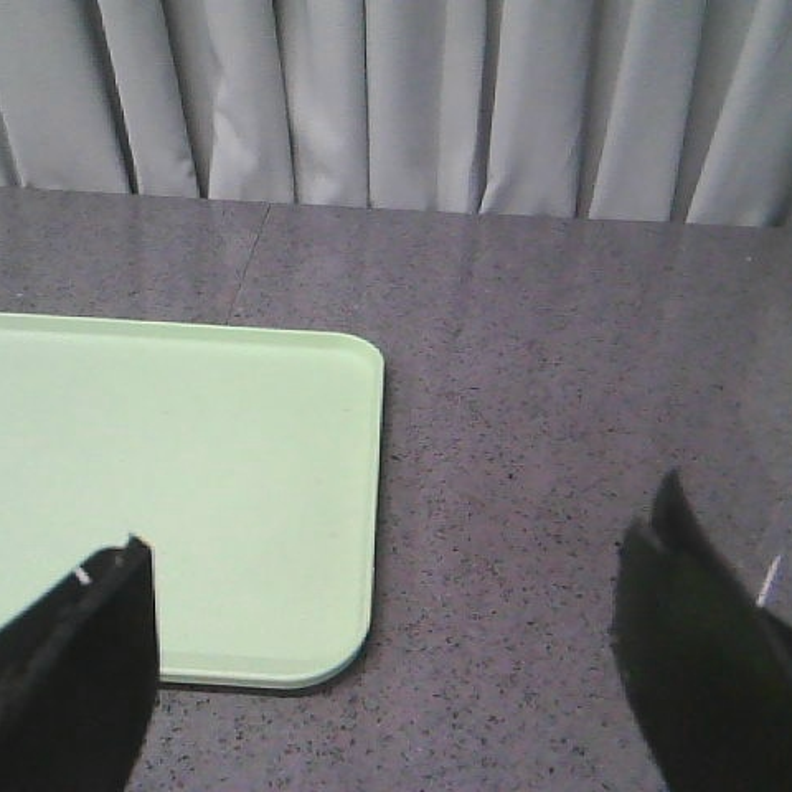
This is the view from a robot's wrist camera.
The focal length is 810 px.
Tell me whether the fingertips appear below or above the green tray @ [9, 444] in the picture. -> Below.
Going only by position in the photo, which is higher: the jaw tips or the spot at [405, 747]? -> The jaw tips.
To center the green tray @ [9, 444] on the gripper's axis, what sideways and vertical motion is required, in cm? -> 19.9 centimeters left, 12.2 centimeters down.
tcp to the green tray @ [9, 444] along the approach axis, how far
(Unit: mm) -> 308 millimeters.
